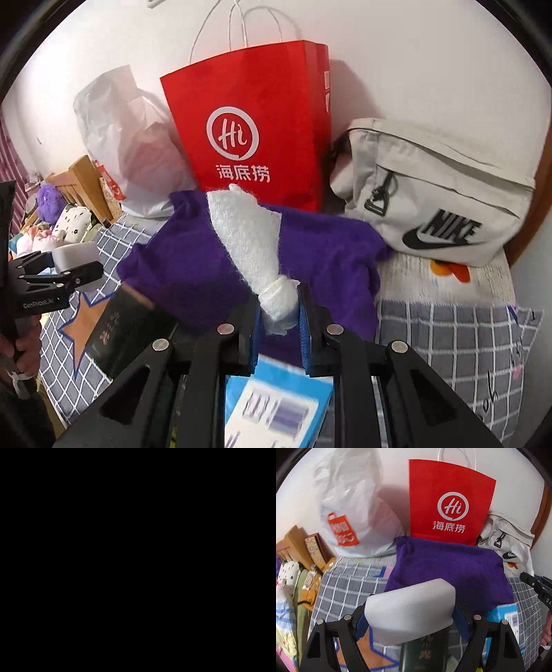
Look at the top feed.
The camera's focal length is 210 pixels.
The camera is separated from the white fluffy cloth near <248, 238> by 4.2 in.
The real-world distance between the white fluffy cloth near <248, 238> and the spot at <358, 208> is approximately 8.8 in.
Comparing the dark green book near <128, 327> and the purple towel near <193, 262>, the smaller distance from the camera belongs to the dark green book.
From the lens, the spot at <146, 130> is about 11.8 in away.
